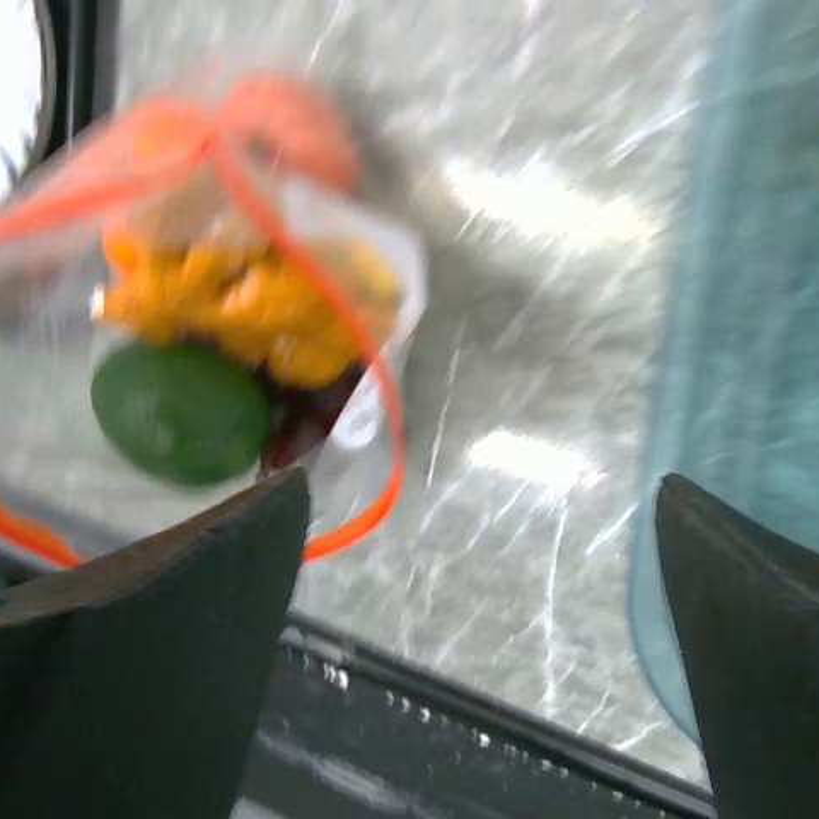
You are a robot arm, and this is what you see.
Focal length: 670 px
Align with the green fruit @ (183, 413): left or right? left
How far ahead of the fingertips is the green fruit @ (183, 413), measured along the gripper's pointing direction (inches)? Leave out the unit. 3.9
